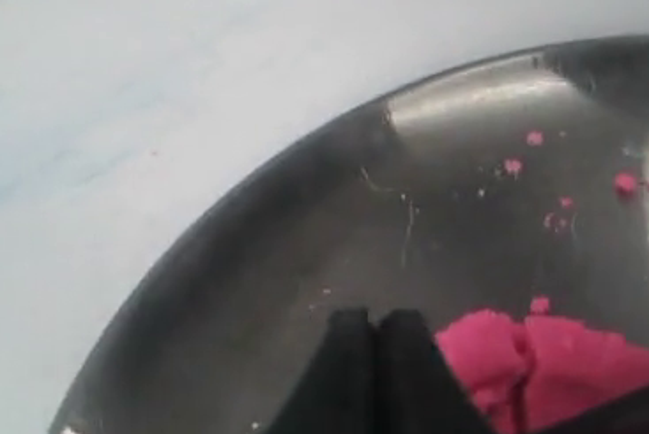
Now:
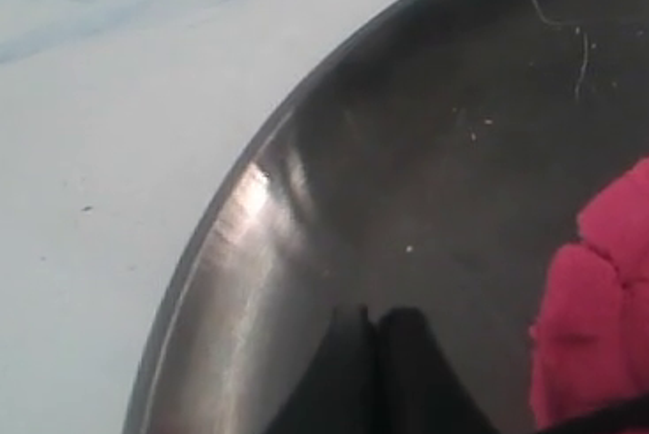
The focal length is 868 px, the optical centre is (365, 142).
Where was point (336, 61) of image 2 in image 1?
[185, 245]
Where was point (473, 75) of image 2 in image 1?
[311, 246]
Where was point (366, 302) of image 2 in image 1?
out of view
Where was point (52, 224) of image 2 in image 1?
out of view
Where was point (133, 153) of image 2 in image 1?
out of view
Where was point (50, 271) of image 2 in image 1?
out of view
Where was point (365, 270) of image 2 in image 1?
out of view
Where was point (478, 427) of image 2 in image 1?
on the gripper
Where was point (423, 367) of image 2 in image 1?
on the gripper
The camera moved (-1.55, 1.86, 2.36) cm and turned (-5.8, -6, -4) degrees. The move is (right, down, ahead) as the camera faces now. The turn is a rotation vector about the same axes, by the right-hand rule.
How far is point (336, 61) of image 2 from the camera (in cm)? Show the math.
Match in image 1: (185, 245)
Lens distortion: small
Corrected for the turn = (185, 245) rotated by (5.8, 6, 4) degrees = (275, 146)
Disparity in y = 146 − 61 = 85 px
Pixels from centre = 146 − 142 = 4 px
Depth = (focal length × move down − pixels from centre × move ahead) ÷ disparity = (868 × 1.86 − 4 × 2.36) ÷ 85 = (1614.48 − 9.44) ÷ 85 = 1605.04 ÷ 85 = 18.9 cm
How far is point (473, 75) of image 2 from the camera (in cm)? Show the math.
Match in image 1: (311, 246)
Lens distortion: small
Corrected for the turn = (311, 246) rotated by (5.8, 6, 4) degrees = (398, 157)
Disparity in y = 157 − 75 = 82 px
Pixels from centre = 157 − 142 = 15 px
Depth = (focal length × move down − pixels from centre × move ahead) ÷ disparity = (868 × 1.86 − 15 × 2.36) ÷ 82 = (1614.48 − 35.4) ÷ 82 = 1579.08 ÷ 82 = 19.3 cm
